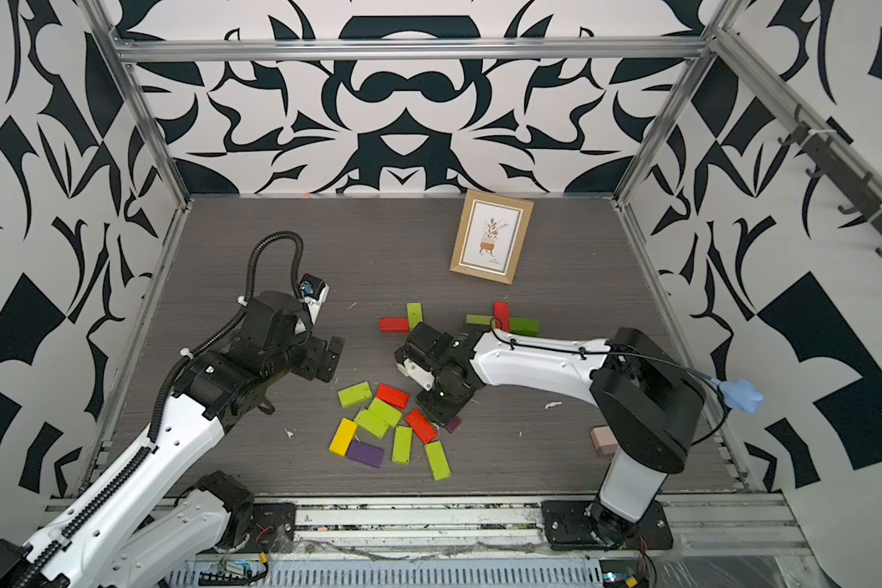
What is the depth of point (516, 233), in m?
1.012
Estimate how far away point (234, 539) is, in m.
0.663
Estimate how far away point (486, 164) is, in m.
1.203
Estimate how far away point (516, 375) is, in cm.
58.8
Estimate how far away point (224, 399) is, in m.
0.507
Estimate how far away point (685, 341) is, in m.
1.032
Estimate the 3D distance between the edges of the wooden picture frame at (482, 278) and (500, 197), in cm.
18.8
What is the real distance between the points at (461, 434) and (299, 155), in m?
0.746
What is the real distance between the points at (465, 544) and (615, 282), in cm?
65.7
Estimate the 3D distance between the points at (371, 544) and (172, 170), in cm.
94.6
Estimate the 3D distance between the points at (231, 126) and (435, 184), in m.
0.534
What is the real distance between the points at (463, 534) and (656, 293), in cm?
71.3
